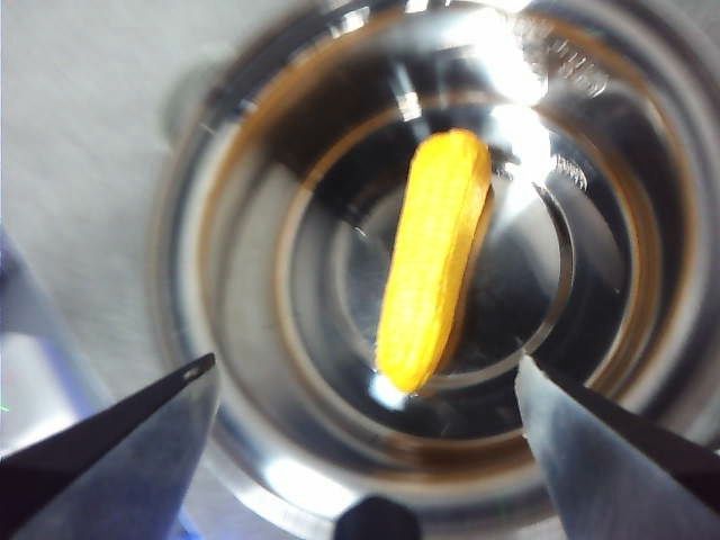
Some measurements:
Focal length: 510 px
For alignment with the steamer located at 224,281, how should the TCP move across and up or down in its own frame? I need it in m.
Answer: To line the gripper up with the steamer located at 224,281 in its own frame, it should move 0.068 m to the left and 0.020 m down.
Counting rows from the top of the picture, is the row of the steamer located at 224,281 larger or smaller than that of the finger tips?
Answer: The row number is smaller for the steamer located at 224,281.
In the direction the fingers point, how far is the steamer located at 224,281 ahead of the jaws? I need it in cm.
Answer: Looks like 10.7 cm.
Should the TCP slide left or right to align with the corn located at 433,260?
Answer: Right!
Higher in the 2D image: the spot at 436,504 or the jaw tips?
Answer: The jaw tips are higher in the 2D image.
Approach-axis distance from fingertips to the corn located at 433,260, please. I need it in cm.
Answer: About 10.8 cm, forward only.
